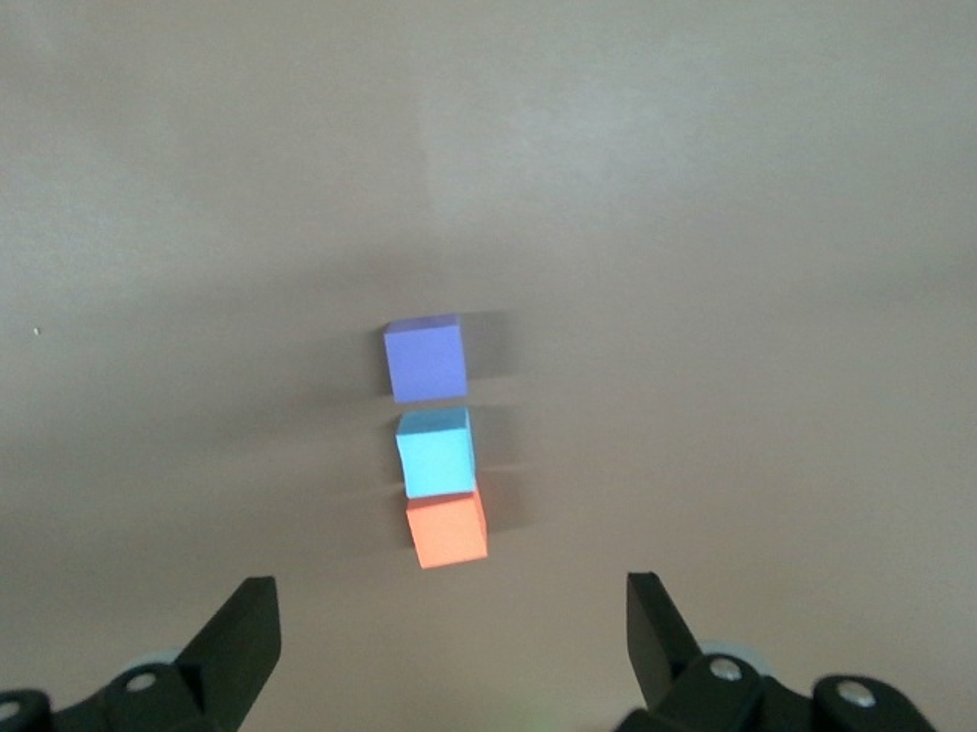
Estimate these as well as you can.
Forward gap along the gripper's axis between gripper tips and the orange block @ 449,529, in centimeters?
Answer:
35.4 cm
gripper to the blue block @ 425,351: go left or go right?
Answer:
Left
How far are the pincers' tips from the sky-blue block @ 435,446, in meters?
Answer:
0.345 m
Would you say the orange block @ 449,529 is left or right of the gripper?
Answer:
Left
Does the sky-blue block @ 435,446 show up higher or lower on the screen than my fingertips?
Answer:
Higher
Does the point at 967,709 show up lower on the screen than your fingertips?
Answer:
Yes
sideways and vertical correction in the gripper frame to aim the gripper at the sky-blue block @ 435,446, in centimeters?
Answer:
3.4 cm left, 4.6 cm down
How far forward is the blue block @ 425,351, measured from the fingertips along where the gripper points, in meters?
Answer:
0.326 m
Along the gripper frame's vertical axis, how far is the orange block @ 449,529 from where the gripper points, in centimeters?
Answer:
12.7 cm down
